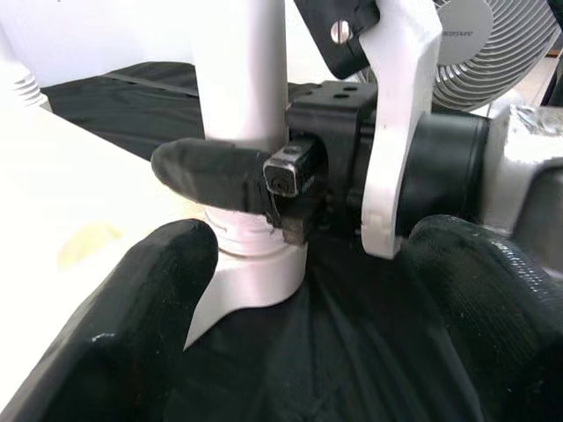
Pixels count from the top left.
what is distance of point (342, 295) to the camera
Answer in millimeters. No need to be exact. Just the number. 196
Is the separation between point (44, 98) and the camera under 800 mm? Yes.
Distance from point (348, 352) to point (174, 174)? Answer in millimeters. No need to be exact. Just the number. 113
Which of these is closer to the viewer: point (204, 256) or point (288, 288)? point (204, 256)
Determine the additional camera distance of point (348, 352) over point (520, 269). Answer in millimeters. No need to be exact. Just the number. 105
